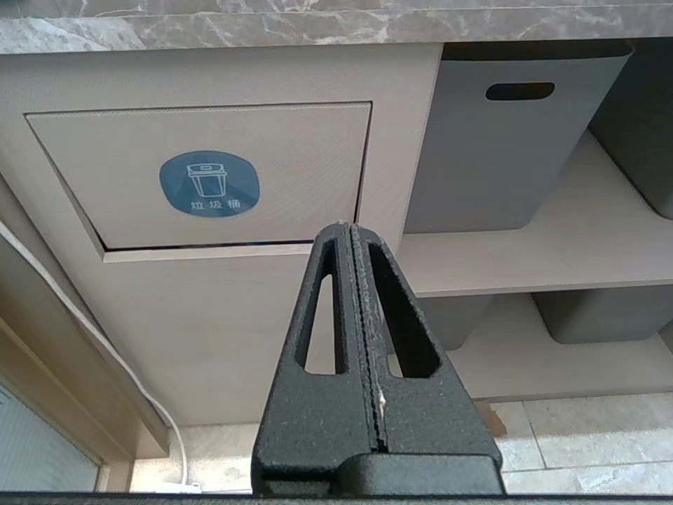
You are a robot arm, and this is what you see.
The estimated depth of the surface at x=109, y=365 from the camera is 0.650 meters.
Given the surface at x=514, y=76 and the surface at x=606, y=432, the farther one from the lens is the surface at x=606, y=432.
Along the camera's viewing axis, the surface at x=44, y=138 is 0.393 meters out.
